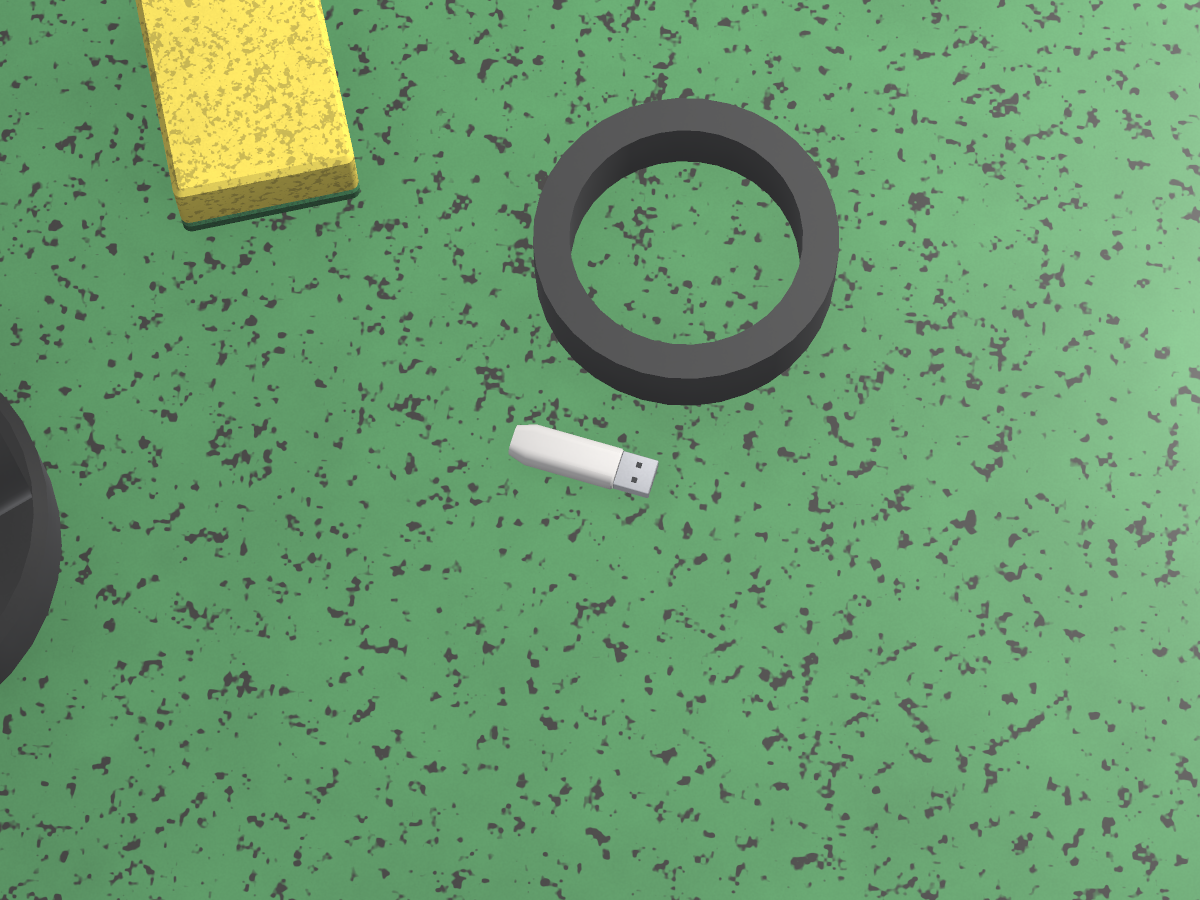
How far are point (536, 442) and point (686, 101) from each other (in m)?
0.125

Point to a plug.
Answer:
(583,459)

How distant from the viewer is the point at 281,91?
114.1 cm

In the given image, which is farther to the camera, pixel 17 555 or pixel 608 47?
pixel 608 47

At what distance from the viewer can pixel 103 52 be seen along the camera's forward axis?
118.0 centimetres

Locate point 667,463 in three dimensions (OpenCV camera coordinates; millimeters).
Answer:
(22, 4, 1127)

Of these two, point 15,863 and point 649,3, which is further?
point 649,3

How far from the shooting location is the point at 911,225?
3.790ft

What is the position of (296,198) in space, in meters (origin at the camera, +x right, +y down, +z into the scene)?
(-0.100, -0.083, 1.150)

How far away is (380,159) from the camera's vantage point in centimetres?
116.5

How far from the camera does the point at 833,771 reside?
1090 millimetres

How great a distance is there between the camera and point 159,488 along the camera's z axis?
3.692 feet

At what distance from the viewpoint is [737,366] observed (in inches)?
43.80

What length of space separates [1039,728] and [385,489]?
0.223m

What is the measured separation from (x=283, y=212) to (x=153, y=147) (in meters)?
0.051

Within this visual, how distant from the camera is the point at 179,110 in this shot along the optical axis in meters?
1.139

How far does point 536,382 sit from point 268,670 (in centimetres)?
12.9
